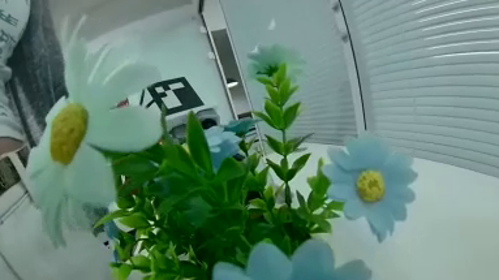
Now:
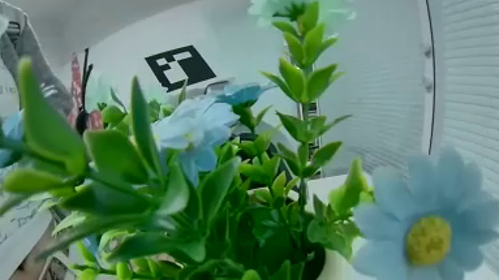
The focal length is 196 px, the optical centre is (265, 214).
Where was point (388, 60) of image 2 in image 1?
[304, 32]
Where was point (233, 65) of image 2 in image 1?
hidden
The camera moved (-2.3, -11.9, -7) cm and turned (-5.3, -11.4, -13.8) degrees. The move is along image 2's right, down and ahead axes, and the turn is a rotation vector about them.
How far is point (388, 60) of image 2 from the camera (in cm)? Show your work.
Same point in image 1: (304, 32)
Lens distortion: too large to triangulate
Estimated depth ~ 53.1 cm
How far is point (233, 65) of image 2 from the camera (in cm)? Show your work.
Same point in image 1: hidden, so can't triangulate
Estimated depth ~ 198.5 cm
